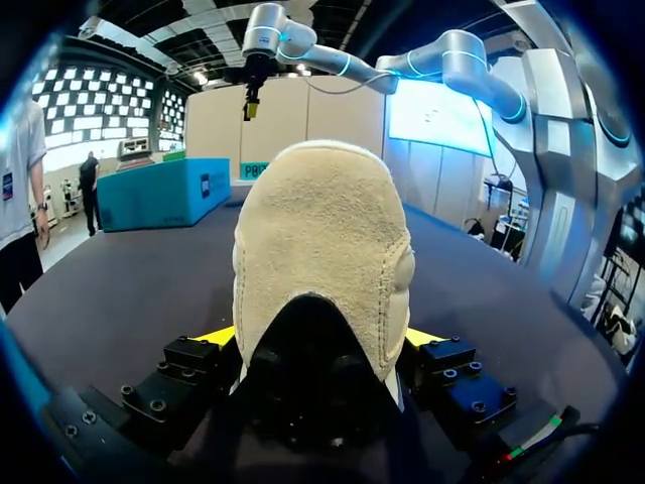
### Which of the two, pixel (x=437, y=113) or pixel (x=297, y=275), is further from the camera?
pixel (x=437, y=113)

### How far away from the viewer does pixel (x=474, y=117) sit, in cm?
126

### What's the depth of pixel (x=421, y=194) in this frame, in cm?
224

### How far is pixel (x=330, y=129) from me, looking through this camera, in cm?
199

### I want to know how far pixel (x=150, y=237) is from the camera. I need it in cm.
32

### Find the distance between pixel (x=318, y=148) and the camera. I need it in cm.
8

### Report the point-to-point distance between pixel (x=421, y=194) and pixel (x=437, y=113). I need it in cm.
100

